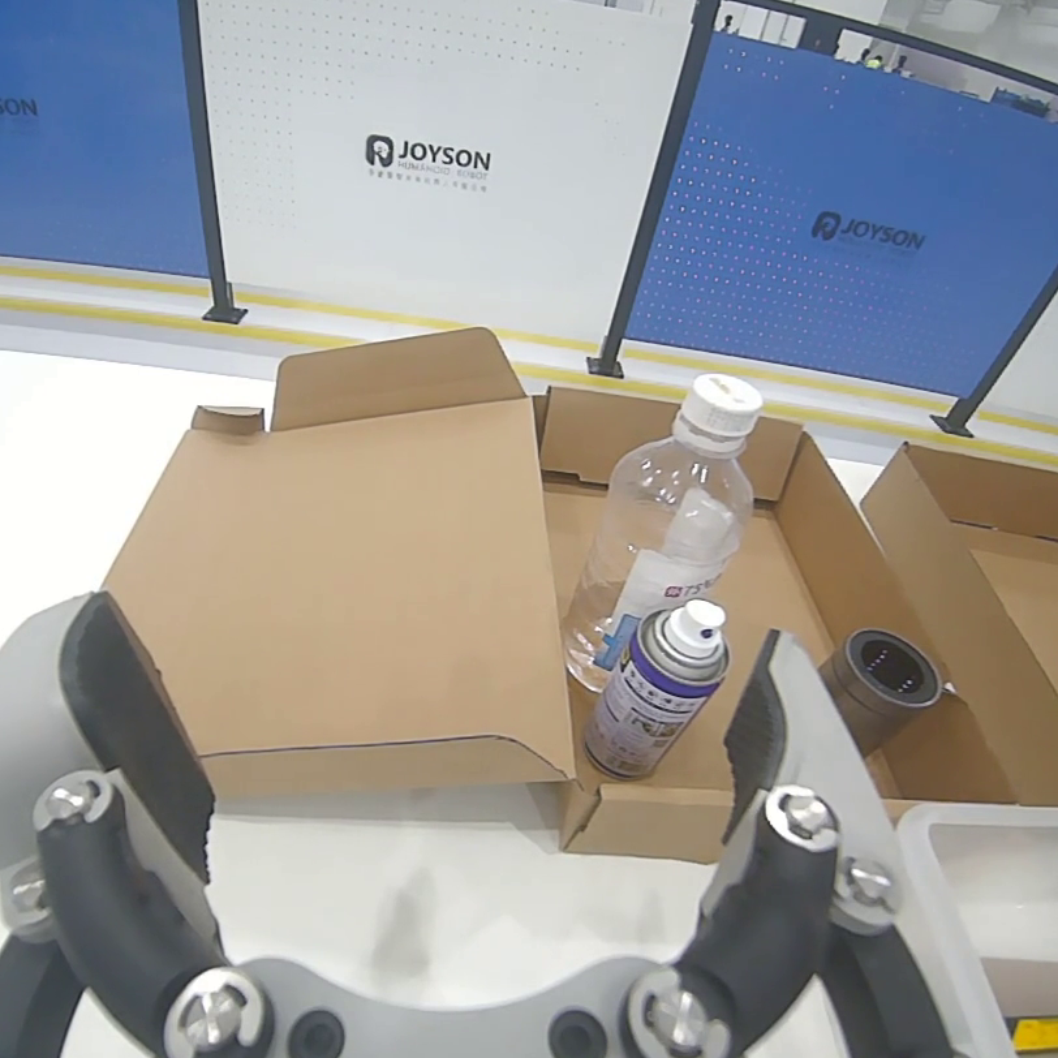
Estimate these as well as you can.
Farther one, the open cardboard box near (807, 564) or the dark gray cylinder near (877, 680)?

It's the open cardboard box.

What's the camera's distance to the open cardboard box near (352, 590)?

35.4 centimetres.

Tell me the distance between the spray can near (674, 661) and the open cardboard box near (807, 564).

roughly 26.0 centimetres

